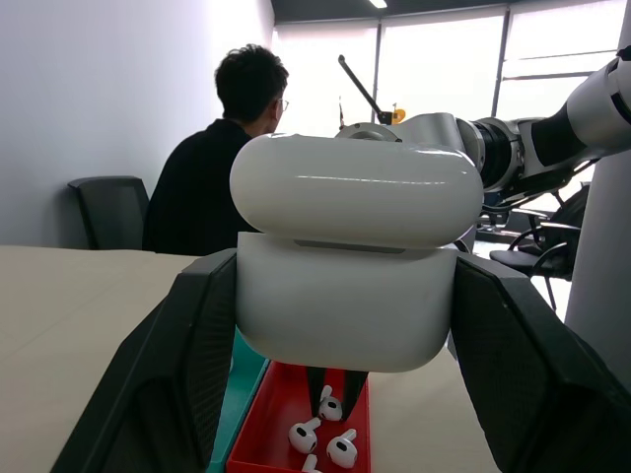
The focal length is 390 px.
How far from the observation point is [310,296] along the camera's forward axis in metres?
0.088

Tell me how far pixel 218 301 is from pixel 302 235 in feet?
0.075

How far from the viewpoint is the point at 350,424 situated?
12.15 inches

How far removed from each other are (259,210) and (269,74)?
1038 mm

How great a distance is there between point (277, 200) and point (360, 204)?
0.057ft

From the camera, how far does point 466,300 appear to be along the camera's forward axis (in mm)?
87

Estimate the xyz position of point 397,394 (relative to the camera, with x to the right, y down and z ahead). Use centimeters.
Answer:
(7.6, 14.4, 35.5)

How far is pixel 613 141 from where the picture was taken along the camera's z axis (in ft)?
1.022

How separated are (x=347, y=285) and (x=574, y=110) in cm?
34.2

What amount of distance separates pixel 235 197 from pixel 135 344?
37 mm

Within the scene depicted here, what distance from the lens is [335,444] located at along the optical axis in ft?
0.868

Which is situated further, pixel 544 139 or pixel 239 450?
pixel 544 139

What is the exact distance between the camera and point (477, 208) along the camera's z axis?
0.270 feet

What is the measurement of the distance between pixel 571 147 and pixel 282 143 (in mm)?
347

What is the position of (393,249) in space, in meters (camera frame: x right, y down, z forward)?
(0.018, 0.003, 0.088)

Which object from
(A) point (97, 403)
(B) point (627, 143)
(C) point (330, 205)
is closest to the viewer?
(A) point (97, 403)

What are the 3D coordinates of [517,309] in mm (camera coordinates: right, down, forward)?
(35, 13, 67)

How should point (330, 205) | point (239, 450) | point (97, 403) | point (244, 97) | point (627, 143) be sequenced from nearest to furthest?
point (97, 403) < point (330, 205) < point (239, 450) < point (627, 143) < point (244, 97)

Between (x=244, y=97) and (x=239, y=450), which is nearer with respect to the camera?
(x=239, y=450)

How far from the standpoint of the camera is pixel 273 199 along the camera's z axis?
82 mm

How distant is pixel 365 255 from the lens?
0.291 ft

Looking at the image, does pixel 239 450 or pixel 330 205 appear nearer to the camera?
pixel 330 205

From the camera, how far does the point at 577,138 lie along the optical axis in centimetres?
33.1
